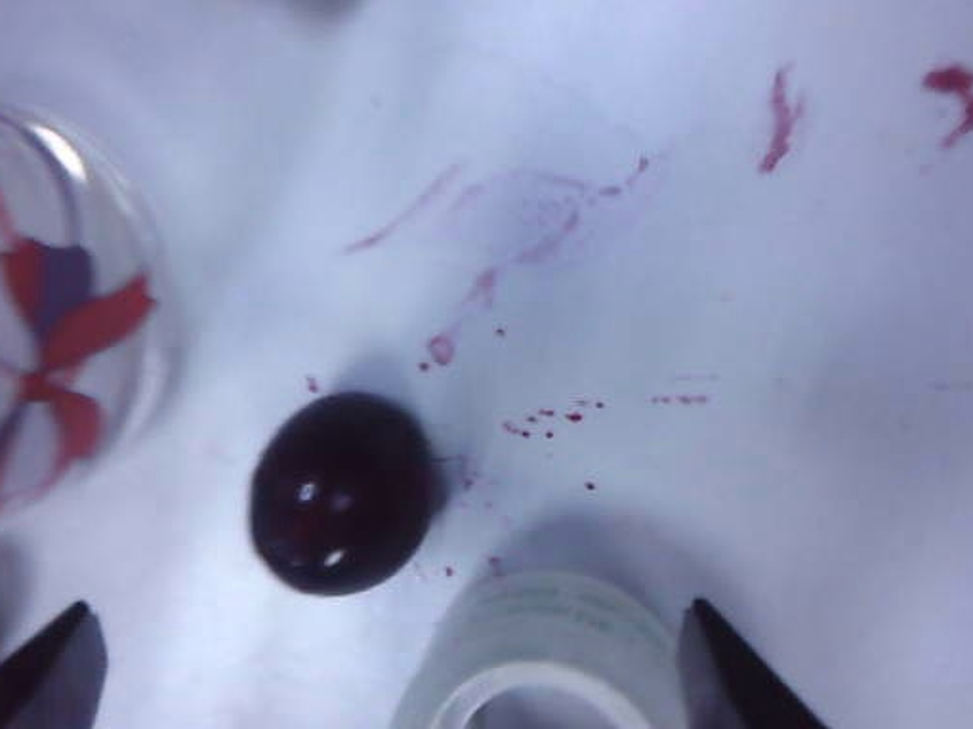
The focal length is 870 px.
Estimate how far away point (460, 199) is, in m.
0.139
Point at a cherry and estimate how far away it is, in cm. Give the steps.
Location: (344, 485)
Opposite edges: (343, 394), (343, 592)
Apparent span = 592 - 394 = 198 px
Real span ≈ 2.9 cm
Distance from the camera = focal length · real span / apparent span = 870 · 2.9 / 198 = 12.7 cm
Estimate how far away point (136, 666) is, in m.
0.156
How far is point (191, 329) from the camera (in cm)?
15.0
